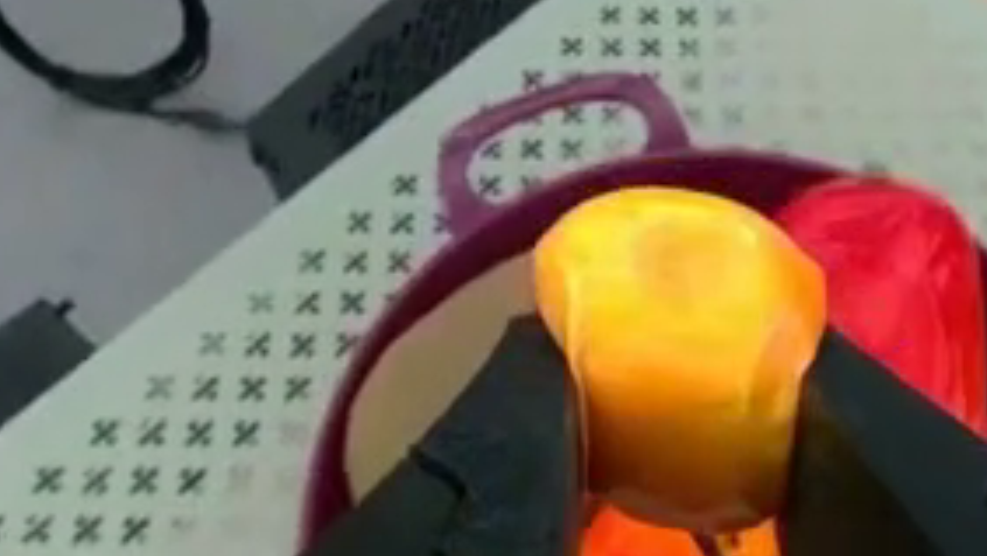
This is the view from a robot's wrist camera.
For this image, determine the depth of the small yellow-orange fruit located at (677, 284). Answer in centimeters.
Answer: Around 9.2 cm.
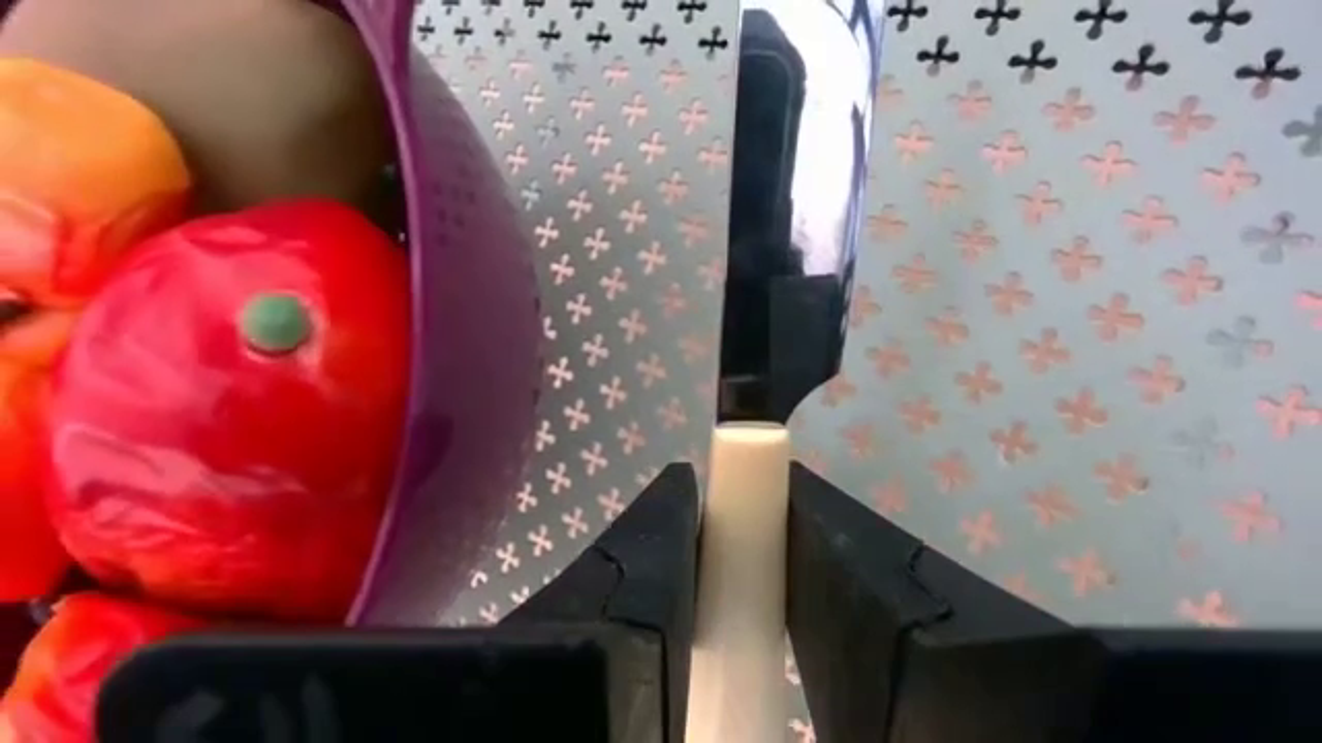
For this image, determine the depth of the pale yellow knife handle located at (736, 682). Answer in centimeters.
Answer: Around 9.1 cm.
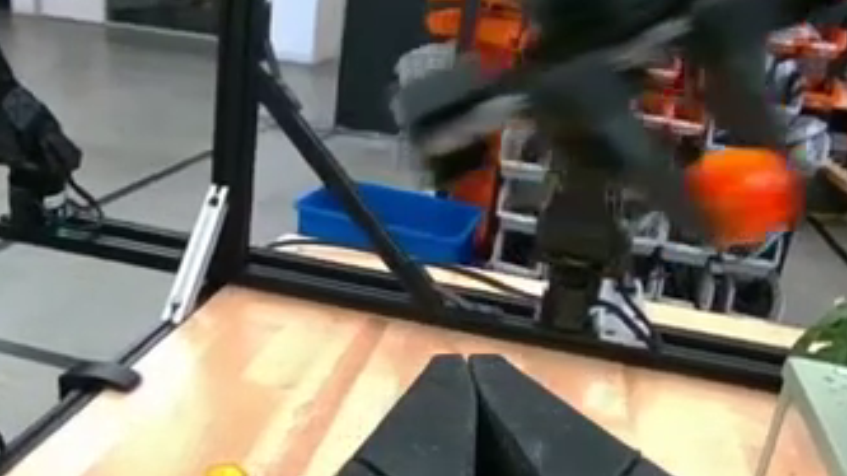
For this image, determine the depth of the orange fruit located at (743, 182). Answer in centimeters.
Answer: Around 26.8 cm.
